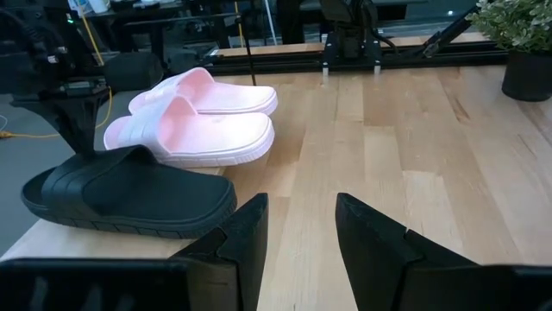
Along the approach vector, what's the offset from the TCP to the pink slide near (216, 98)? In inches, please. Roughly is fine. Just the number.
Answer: 15
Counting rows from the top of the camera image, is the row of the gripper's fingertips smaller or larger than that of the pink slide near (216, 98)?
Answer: larger
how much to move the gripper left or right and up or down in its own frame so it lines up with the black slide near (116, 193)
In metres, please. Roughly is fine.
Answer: left: 0.20, then down: 0.09
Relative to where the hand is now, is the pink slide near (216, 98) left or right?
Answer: left
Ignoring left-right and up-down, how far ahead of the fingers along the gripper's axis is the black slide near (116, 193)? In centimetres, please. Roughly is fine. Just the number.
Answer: 19
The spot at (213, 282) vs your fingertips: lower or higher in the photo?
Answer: lower
